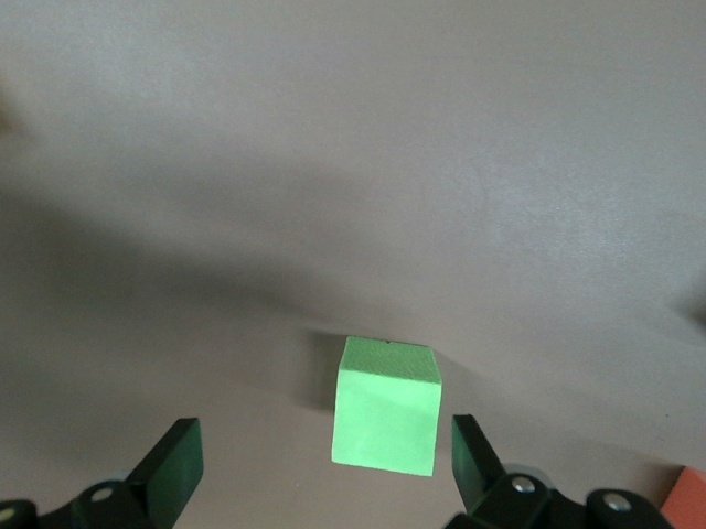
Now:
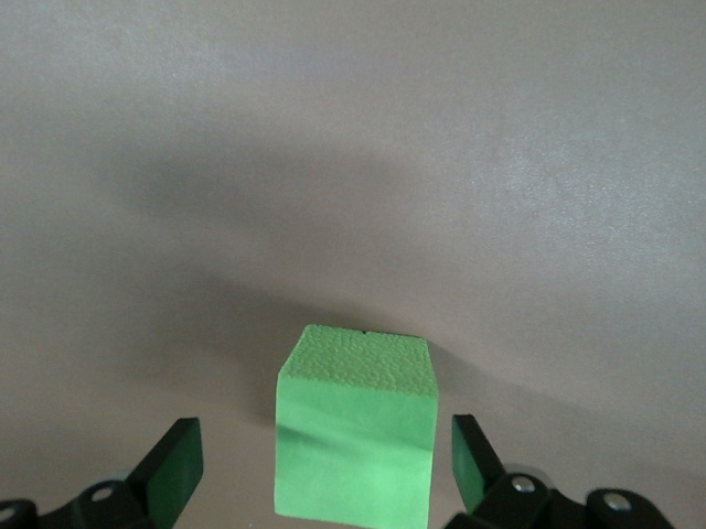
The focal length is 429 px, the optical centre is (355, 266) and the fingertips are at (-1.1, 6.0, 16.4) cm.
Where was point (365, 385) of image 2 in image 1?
[395, 376]
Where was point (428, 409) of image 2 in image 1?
[435, 392]
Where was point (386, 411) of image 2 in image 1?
[408, 392]
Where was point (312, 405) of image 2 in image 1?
[361, 387]
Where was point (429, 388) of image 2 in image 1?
[435, 378]
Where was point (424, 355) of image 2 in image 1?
[431, 358]
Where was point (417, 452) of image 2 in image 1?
[427, 419]
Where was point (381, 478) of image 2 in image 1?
[403, 437]
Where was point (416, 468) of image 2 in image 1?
[426, 430]
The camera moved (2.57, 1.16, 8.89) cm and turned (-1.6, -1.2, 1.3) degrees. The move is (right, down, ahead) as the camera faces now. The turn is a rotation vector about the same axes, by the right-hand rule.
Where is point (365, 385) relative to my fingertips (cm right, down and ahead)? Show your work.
In image 1: (395, 376)
Lens distortion: small
With the camera's turn undone = (395, 376) rotated by (1.6, 1.2, -1.3) degrees = (406, 363)
Disparity in x = 406 - 365 = 41 px
Pixels from centre = 406 - 355 = 51 px
Depth = (focal length * move right - pixels from centre * move ahead) / disparity = (429 * 2.57 - 51 * 8.89) / 41 = (1102.53 - 453.39) / 41 = 649.14 / 41 = 15.8 cm
Right of the camera = (x - centre x) * depth / focal length = (365 - 355) * 15.8 / 429 = 0.4 cm
Down from the camera = (y - centre y) * depth / focal length = (385 - 266) * 15.8 / 429 = 4.4 cm
From the fingertips = (right, down, depth) - fingertips = (0.4, 4.4, 15.8) - (-1.1, 6.0, 16.4) = (1.5, -1.6, -0.6) cm
Between the fingers? maybe
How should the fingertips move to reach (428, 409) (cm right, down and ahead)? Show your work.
In image 1: (435, 392)
Lens distortion: small
With the camera's turn undone = (435, 392) rotated by (1.6, 1.2, -1.3) degrees = (446, 378)
Disparity in y = 378 - 409 = -31 px
Pixels from centre = 378 - 266 = 112 px
Depth = (focal length * move down - pixels from centre * move ahead) / disparity = (429 * 1.16 - 112 * 8.89) / (-31) = (497.64 - 995.68) / (-31) = -498.04 / (-31) = 16.1 cm
Right of the camera = (x - centre x) * depth / focal length = (428 - 355) * 16.1 / 429 = 2.7 cm
Down from the camera = (y - centre y) * depth / focal length = (409 - 266) * 16.1 / 429 = 5.4 cm
From the fingertips = (right, down, depth) - fingertips = (2.7, 5.4, 16.1) - (-1.1, 6.0, 16.4) = (3.8, -0.6, -0.3) cm
Between the fingers? maybe
